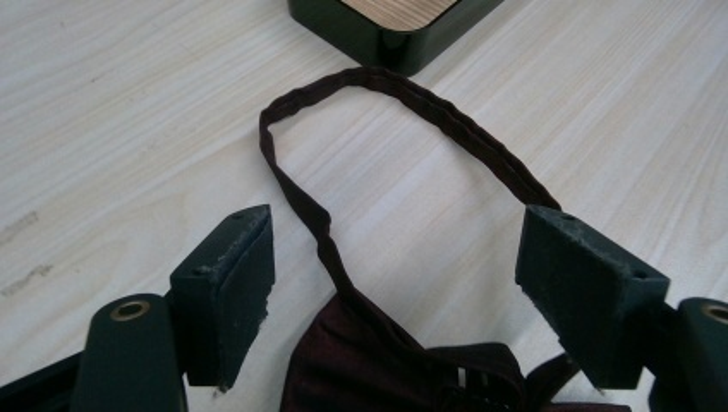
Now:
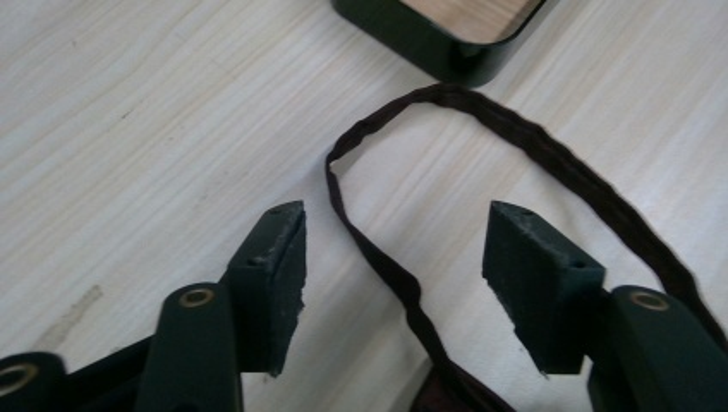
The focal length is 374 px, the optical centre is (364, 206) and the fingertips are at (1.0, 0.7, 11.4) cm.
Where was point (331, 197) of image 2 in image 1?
[262, 146]
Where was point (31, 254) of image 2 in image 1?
out of view
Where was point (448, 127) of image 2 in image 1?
[376, 106]
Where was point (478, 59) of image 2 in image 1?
[402, 52]
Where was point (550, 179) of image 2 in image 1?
[460, 149]
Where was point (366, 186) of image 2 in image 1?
[298, 146]
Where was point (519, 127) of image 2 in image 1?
[433, 105]
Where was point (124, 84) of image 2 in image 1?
[99, 57]
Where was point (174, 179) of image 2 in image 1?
[128, 130]
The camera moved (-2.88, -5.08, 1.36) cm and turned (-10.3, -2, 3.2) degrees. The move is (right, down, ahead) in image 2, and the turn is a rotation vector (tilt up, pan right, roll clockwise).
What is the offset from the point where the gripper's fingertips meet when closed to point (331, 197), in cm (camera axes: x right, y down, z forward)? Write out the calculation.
Match in image 1: (262, 146)
Lens distortion: small
Corrected for the turn = (262, 146) rotated by (10.3, 2, -3.2) degrees = (266, 81)
Parallax in y = 81 - 197 = -116 px
Pixels from centre = 81 - 206 = -125 px
Depth = (focal length × move down - pixels from centre × move ahead) / parallax = (374 × (-5.08) - (-125) × 1.36) / (-116) = (-1899.92 - (-170)) / (-116) = -1729.92 / (-116) = 14.9 cm
Right of the camera = (x - centre x) × depth / focal length = (331 - 364) × 14.9 / 374 = -1.3 cm
Down from the camera = (y - centre y) × depth / focal length = (197 - 206) × 14.9 / 374 = -0.4 cm
From the fingertips = (right, down, depth) - fingertips = (-1.3, -0.4, 14.9) - (1.0, 0.7, 11.4) = (-2.3, -1.1, 3.5) cm
Would closing now pinch that exact spot? no
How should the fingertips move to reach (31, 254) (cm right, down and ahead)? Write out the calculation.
Match in image 1: out of view, so can't triangulate
Depth by eye ≈ 15.3 cm
Right of the camera ≈ -13.8 cm
Down from the camera ≈ 2.0 cm
From the fingertips = (right, down, depth) - fingertips = (-13.8, 2.0, 15.3) - (1.0, 0.7, 11.4) = (-14.8, 1.3, 3.9) cm
Would closing now pinch that exact spot? no
